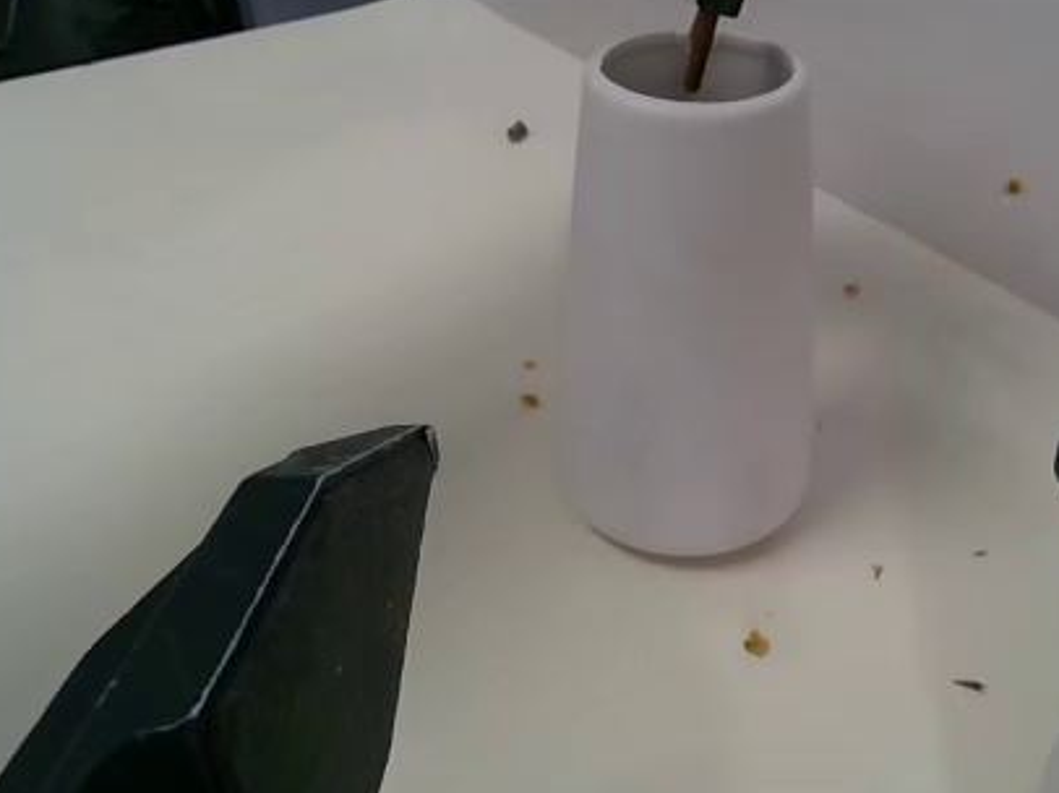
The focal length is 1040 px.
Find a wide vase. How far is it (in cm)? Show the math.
Location: (689, 303)
Opposite edges: (567, 296), (812, 296)
Apparent size = 812 - 567 = 245 px
Actual size: about 6.5 cm
Depth = focal length * actual size / apparent size = 1040 * 6.5 / 245 = 27.6 cm
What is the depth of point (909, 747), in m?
0.256
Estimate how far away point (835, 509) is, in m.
0.322
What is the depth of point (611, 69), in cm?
26.1
